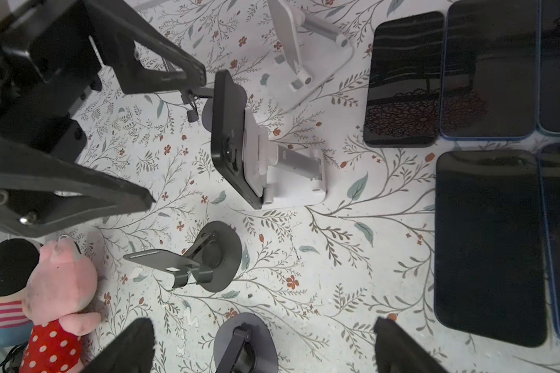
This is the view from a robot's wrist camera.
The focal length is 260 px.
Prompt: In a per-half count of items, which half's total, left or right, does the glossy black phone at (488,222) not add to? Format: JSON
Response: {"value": "left"}

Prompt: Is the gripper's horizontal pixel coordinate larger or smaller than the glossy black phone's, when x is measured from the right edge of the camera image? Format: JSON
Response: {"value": "larger"}

